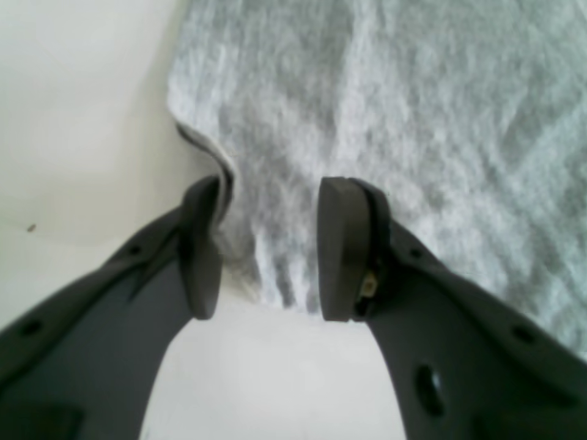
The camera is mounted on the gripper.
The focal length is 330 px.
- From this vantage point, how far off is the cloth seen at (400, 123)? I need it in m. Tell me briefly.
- The camera is 0.151 m from the cloth seen at (400, 123).
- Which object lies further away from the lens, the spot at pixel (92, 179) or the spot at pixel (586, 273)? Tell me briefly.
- the spot at pixel (586, 273)
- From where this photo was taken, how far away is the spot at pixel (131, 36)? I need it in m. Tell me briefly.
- Maybe 0.135 m.
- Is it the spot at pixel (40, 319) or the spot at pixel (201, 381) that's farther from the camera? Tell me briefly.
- The spot at pixel (201, 381) is the more distant one.
